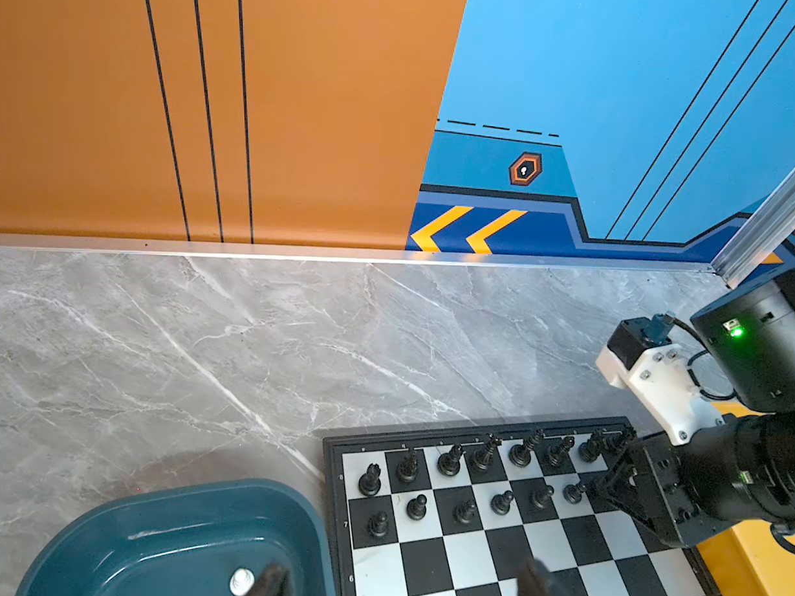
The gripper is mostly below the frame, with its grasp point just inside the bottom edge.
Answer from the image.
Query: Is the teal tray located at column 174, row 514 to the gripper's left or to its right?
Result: left
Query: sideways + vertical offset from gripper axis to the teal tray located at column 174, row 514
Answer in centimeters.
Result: 14.9 cm left and 13.8 cm down
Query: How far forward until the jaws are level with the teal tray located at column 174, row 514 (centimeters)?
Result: roughly 14.8 cm
